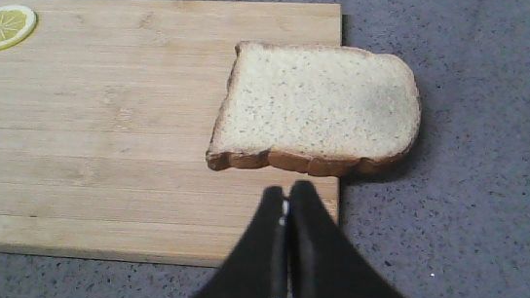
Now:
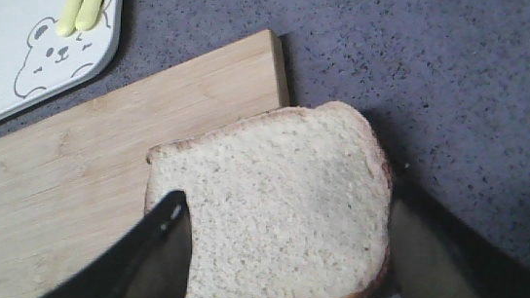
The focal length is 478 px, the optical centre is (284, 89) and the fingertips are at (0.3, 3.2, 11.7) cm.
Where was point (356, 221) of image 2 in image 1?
[393, 121]
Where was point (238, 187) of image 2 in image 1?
[310, 82]
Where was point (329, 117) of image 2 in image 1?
[385, 62]
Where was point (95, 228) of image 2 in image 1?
[170, 82]
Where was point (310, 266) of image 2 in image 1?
[357, 136]
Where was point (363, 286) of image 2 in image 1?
[392, 154]
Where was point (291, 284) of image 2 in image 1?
[341, 143]
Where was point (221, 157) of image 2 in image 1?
[299, 61]
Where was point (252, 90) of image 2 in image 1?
[320, 35]
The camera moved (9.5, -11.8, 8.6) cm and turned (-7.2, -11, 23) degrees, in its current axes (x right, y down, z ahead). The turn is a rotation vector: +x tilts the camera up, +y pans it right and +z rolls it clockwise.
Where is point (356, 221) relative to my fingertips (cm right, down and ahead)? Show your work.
In image 1: (393, 121)
Lens distortion: small
With the camera's turn undone = (393, 121) rotated by (7.2, 11, -23) degrees = (486, -5)
Shift in y = -5 - 221 = -226 px
Pixels from centre = -5 - 89 = -94 px
Depth = (focal length * move down - pixels from centre * move ahead) / shift = (478 * (-11.8) - (-94) * 8.6) / (-226) = (-5640.4 - (-808.4)) / (-226) = -4832 / (-226) = 21.4 cm
Right of the camera = (x - centre x) * depth / focal length = (356 - 284) * 21.4 / 478 = 3.2 cm
Down from the camera = (y - centre y) * depth / focal length = (221 - 89) * 21.4 / 478 = 5.9 cm
Offset = (right, down, depth) - fingertips = (3.2, 5.9, 21.4) - (0.3, 3.2, 11.7) = (2.9, 2.7, 9.7) cm
Between the fingers? no
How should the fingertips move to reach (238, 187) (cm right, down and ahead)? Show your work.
In image 1: (310, 82)
Lens distortion: small
With the camera's turn undone = (310, 82) rotated by (7.2, 11, -23) degrees = (385, -7)
Shift in y = -7 - 187 = -194 px
Pixels from centre = -7 - 89 = -96 px
Depth = (focal length * move down - pixels from centre * move ahead) / shift = (478 * (-11.8) - (-96) * 8.6) / (-194) = (-5640.4 - (-825.6)) / (-194) = -4814.8 / (-194) = 24.8 cm
Right of the camera = (x - centre x) * depth / focal length = (238 - 284) * 24.8 / 478 = -2.4 cm
Down from the camera = (y - centre y) * depth / focal length = (187 - 89) * 24.8 / 478 = 5.1 cm
Offset = (right, down, depth) - fingertips = (-2.4, 5.1, 24.8) - (0.3, 3.2, 11.7) = (-2.7, 1.9, 13.1) cm
Between the fingers? no
